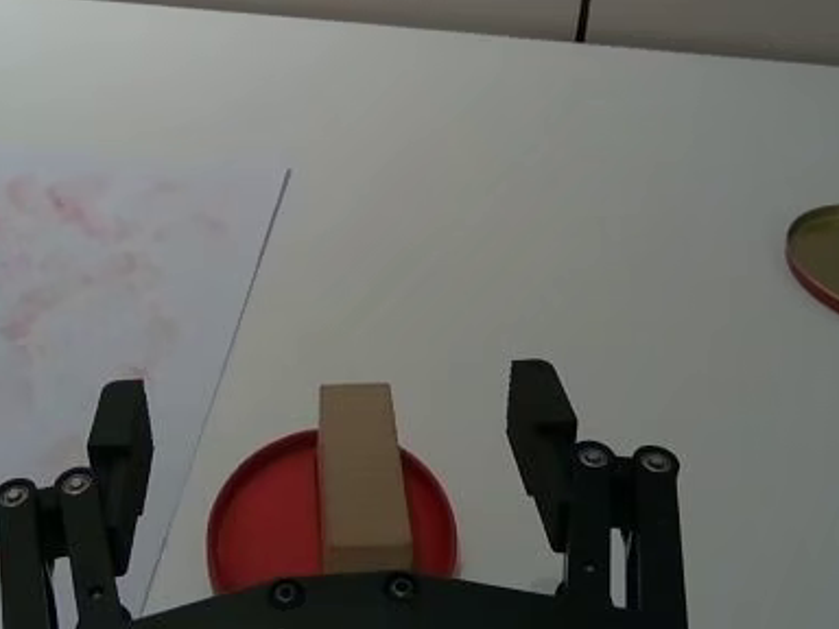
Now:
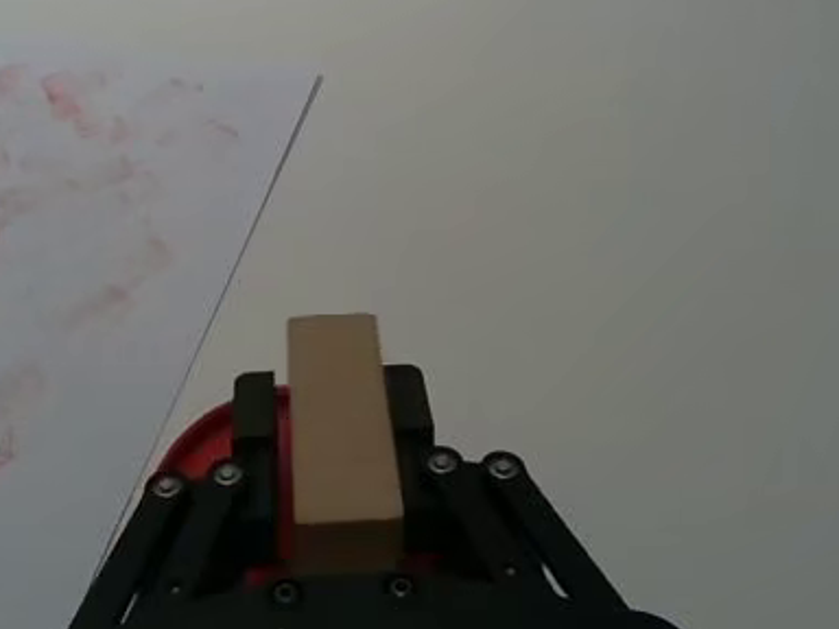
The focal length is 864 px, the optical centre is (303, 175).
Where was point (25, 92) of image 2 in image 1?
[36, 202]
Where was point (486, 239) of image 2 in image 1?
[439, 299]
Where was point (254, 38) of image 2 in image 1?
[230, 139]
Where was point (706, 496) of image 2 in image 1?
hidden
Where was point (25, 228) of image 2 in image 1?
[51, 321]
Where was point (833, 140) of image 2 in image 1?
[720, 193]
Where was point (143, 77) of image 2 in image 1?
[137, 181]
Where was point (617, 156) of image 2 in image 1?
[543, 220]
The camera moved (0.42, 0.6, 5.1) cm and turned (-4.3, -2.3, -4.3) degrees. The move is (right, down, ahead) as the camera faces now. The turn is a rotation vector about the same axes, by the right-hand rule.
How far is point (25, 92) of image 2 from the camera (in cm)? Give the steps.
Same point in image 1: (36, 202)
Lens distortion: small
Corrected for the turn = (36, 202) rotated by (4.3, 2.3, 4.3) degrees = (74, 119)
Disparity in x = 74 - 25 = 49 px
Pixels from centre = 74 - 303 = -229 px
Depth = (focal length × move right - pixels from centre × move ahead) / disparity = (864 × 0.42 - (-229) × 5.1) / 49 = (362.88 - (-1167.9)) / 49 = 1530.78 / 49 = 31.2 cm
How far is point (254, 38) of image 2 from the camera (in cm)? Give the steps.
Same point in image 1: (230, 139)
Lens distortion: small
Corrected for the turn = (230, 139) rotated by (4.3, 2.3, 4.3) degrees = (270, 70)
Disparity in y = 70 - 38 = 32 px
Pixels from centre = 70 - 175 = -105 px
Depth = (focal length × move down - pixels from centre × move ahead) / disparity = (864 × 0.6 - (-105) × 5.1) / 32 = (518.4 - (-535.5)) / 32 = 1053.9 / 32 = 32.9 cm
